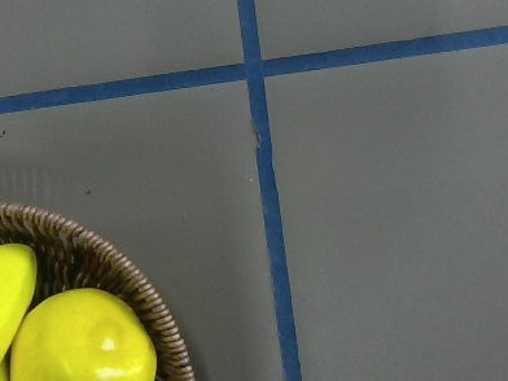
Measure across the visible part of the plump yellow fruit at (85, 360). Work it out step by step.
Real size ≈ 7.1 cm
Edges: (11, 360), (156, 360)
Size in the image = 156 − 11 = 145 px
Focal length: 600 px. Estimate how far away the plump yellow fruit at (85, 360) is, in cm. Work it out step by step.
Depth = focal length × real size / size in the image = 600 × 7.1 / 145 = 29.4 cm
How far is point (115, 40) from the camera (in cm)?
36.4
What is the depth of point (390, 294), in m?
0.35
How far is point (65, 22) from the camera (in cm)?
36.7
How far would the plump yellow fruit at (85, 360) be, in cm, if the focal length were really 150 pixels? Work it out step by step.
Depth = focal length × real size / size in the image = 150 × 7.1 / 145 = 7.3 cm
